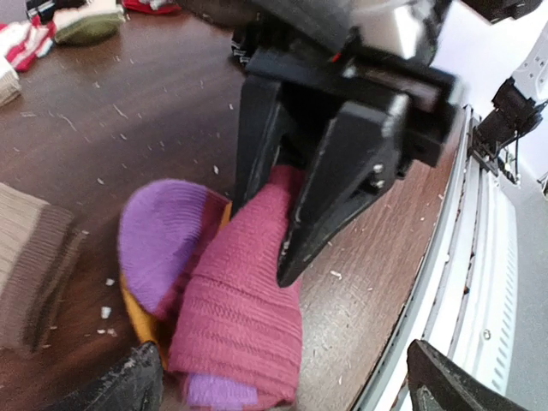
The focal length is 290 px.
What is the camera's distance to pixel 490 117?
0.399m

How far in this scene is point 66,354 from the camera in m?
0.095

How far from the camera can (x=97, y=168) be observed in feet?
0.492

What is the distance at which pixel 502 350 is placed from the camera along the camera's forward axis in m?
0.185

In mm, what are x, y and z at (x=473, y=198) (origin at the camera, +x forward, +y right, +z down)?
(310, 242, -20)

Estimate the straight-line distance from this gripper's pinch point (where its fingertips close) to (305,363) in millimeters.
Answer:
51

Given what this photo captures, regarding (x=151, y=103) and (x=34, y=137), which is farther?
(x=151, y=103)

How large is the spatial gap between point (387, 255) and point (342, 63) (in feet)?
0.473

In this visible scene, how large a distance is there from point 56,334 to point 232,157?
0.152 meters

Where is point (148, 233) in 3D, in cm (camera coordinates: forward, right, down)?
(11.8, -5.9, 0.9)

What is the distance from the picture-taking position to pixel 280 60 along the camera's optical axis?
108 millimetres

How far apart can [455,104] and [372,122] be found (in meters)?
0.032

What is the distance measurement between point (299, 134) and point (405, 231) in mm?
134

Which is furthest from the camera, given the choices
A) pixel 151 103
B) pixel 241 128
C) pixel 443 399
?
pixel 151 103

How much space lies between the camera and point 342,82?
0.312ft

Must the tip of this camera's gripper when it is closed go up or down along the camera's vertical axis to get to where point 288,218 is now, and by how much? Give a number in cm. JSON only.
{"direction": "up", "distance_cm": 5.0}

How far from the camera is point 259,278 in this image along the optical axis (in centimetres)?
10.2

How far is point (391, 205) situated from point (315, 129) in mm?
117

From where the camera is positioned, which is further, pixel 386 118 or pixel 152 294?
pixel 152 294

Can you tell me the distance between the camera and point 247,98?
11.4cm

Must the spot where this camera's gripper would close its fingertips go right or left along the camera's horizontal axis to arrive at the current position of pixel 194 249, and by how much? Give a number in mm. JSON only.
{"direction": "left", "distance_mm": 43}

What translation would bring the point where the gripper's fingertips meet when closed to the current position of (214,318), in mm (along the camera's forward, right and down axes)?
(-4, -23, -18)

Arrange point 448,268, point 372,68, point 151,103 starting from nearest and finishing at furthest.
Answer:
point 372,68 → point 151,103 → point 448,268

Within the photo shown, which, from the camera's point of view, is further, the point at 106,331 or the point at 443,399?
the point at 106,331

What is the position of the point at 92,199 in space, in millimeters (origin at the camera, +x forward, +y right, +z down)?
(140, -107, -8)

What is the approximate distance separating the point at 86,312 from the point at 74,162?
9.4 centimetres

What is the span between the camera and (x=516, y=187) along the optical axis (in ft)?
1.357
